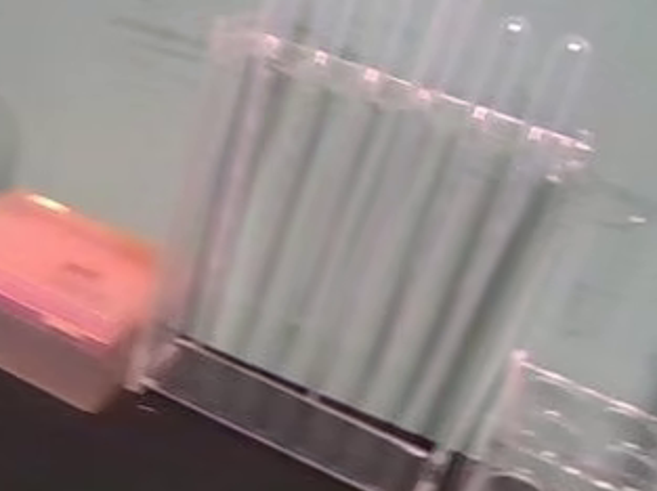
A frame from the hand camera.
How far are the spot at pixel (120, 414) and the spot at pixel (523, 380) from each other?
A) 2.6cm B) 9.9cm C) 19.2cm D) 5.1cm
C) 19.2cm

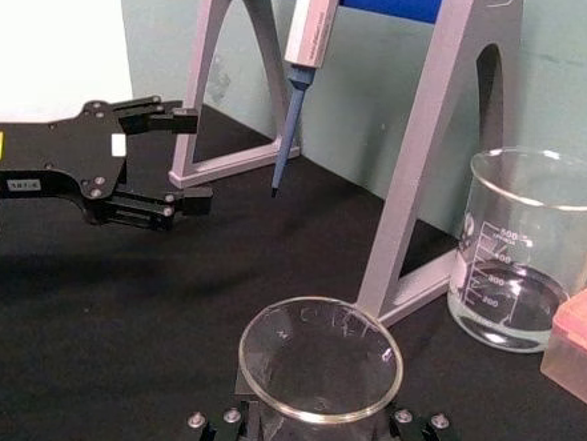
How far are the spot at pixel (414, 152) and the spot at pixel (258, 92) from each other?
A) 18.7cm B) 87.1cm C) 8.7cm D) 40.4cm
D) 40.4cm

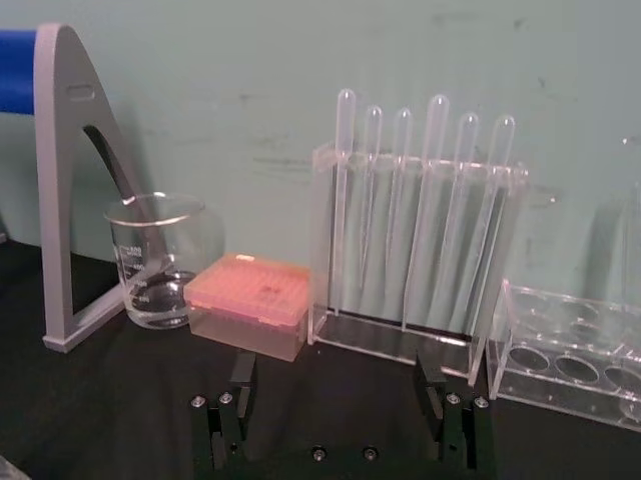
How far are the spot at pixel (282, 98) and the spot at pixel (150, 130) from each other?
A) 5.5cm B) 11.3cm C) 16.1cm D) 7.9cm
C) 16.1cm

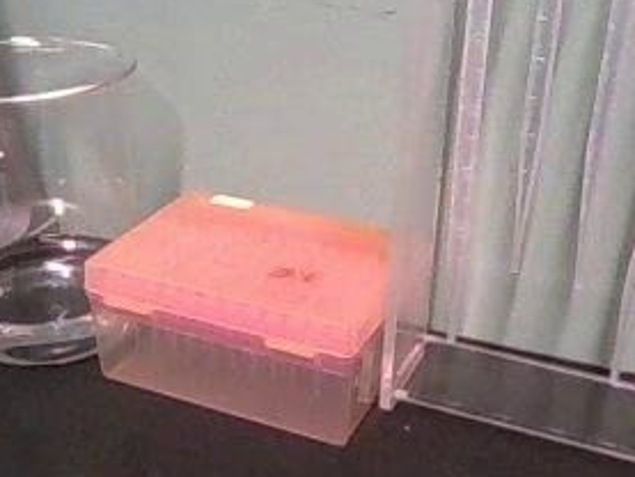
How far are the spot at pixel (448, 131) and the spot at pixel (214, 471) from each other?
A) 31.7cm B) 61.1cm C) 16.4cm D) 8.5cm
C) 16.4cm

